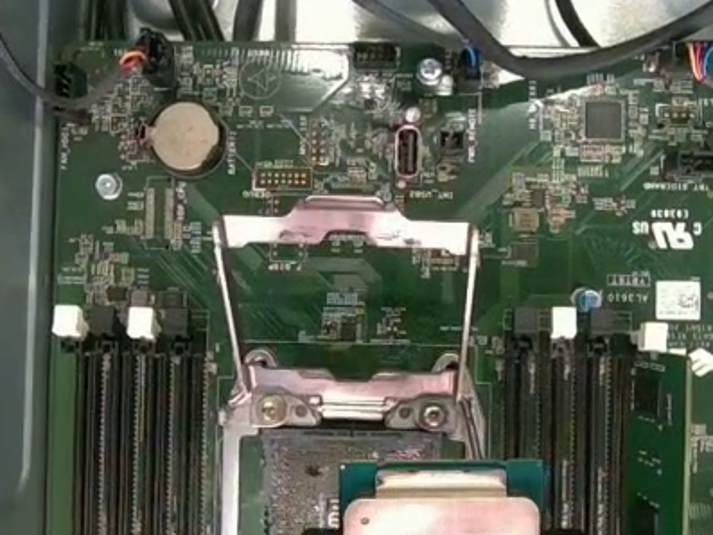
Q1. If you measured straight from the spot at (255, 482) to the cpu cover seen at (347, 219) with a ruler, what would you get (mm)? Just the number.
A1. 80

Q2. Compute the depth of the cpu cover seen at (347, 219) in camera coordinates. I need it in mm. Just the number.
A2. 209

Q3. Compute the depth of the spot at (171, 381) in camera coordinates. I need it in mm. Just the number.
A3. 211

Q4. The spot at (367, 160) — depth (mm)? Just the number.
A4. 211

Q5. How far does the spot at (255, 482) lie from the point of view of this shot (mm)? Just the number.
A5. 206

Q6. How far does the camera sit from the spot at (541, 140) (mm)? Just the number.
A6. 208

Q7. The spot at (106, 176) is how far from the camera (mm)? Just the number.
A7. 214

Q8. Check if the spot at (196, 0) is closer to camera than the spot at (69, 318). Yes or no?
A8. no

